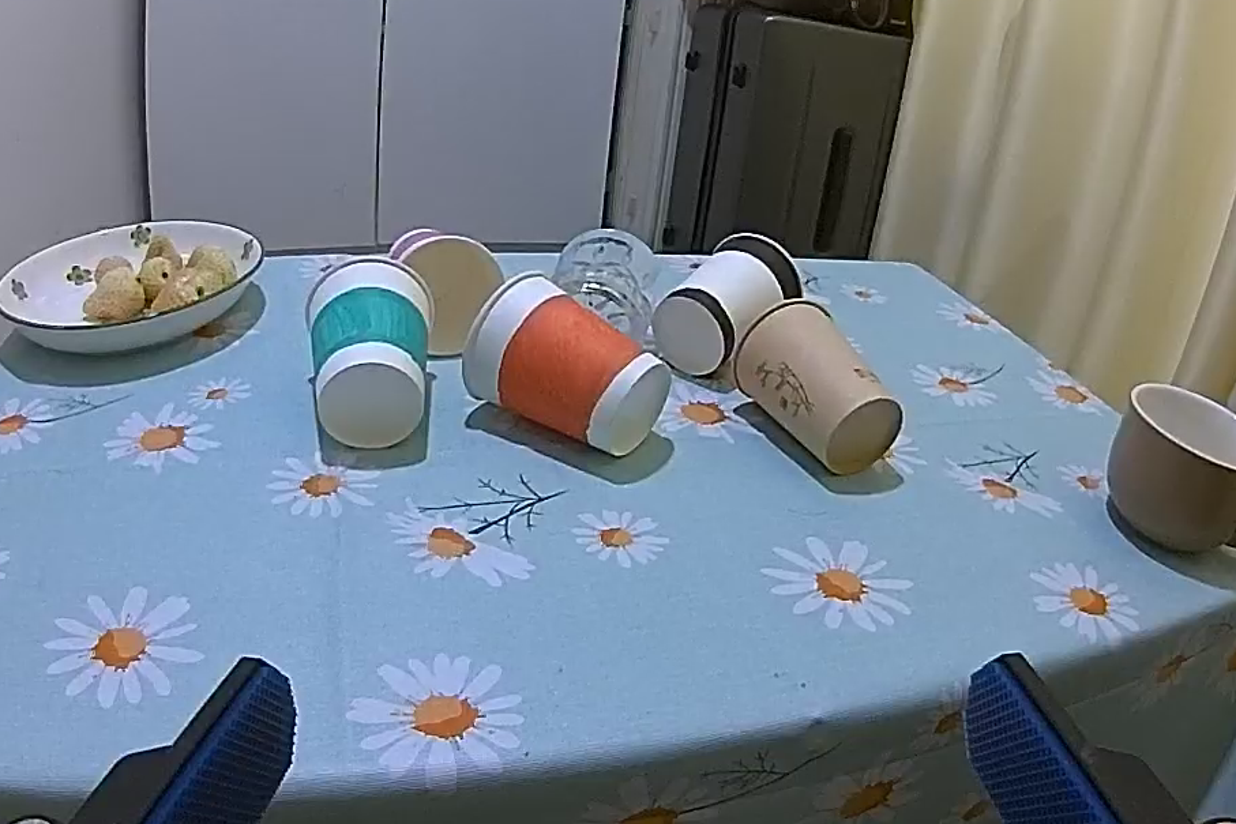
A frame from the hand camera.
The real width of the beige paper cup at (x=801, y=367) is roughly 5.7 cm.
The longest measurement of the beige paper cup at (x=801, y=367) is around 10.4 cm.
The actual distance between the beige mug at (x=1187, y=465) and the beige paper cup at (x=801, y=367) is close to 22.3 cm.
